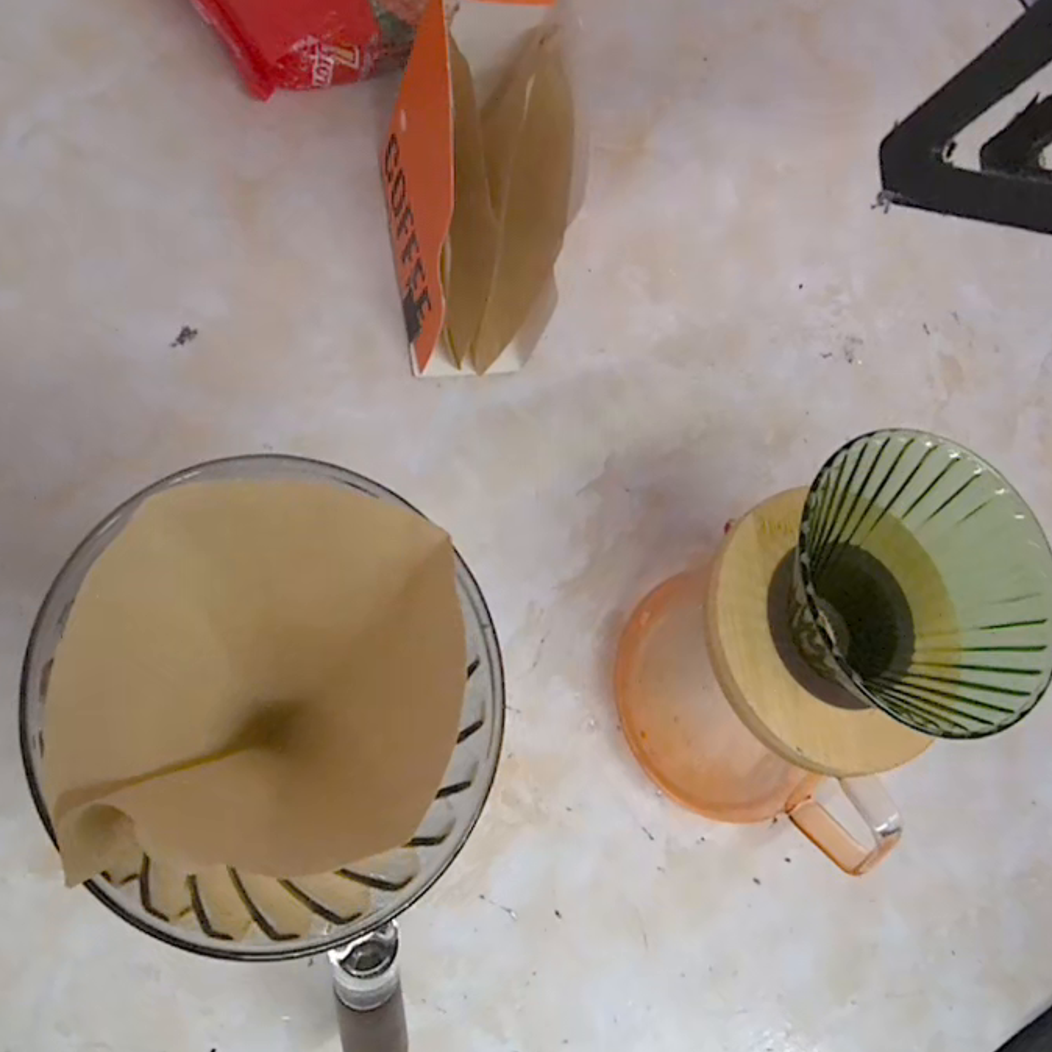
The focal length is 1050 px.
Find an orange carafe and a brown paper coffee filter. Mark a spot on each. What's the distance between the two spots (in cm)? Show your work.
Orange carafe: pixel (696, 700), depth ≈ 39.1 cm
Brown paper coffee filter: pixel (259, 684), depth ≈ 29.3 cm
Gap across the image ≈ 14.3 cm
Depth gap = 39.1 − 29.3 = 9.8 cm
Distance = √(gap across the image² + depth gap²) = √(14.3² + 9.8²) = 17.3 cm
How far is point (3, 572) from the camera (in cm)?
40.8
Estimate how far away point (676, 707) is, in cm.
40.2
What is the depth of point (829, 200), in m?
0.574
